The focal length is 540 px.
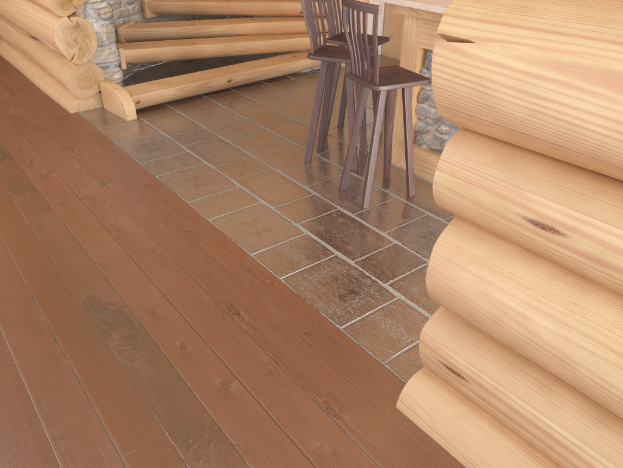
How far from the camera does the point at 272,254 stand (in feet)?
10.7

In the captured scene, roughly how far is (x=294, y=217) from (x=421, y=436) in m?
1.82

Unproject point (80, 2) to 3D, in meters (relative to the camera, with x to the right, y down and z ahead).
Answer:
(-2.10, -2.10, 4.90)

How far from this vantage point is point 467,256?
183 cm

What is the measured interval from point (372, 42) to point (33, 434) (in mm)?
3544

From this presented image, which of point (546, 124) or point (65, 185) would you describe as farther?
point (65, 185)

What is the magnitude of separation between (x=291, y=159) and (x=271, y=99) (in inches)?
63.0

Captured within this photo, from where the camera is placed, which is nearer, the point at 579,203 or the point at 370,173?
the point at 579,203

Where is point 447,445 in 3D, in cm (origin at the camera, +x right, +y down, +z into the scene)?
(53, 82, 210)

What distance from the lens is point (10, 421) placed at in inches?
86.1

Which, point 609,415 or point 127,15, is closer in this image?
point 609,415

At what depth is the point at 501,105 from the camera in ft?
4.95

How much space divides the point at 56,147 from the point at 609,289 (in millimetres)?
4357

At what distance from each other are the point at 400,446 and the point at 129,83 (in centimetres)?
538

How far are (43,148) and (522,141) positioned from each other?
417 centimetres

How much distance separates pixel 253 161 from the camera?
4389 mm

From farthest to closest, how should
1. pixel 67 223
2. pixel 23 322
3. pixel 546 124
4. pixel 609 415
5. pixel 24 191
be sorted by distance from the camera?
pixel 24 191, pixel 67 223, pixel 23 322, pixel 609 415, pixel 546 124

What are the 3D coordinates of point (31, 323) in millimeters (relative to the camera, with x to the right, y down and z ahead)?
(-1398, 445, 2692)

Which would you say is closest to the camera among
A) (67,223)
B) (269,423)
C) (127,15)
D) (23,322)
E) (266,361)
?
(269,423)

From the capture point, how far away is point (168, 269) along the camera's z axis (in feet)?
10.2

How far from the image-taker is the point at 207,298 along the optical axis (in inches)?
113

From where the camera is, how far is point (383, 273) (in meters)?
3.10

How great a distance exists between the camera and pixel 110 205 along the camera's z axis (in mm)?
3729
